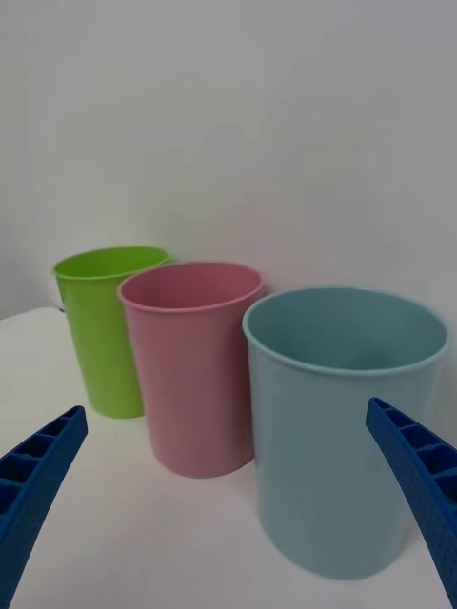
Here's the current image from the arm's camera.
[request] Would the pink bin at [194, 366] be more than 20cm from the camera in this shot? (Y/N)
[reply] Y
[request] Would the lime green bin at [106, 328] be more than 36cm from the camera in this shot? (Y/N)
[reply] Y
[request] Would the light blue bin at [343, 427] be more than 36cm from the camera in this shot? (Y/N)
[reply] N
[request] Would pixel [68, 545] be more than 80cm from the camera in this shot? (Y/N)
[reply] N
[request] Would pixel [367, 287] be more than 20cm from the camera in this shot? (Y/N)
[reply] Y
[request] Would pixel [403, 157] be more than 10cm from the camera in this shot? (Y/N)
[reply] Y
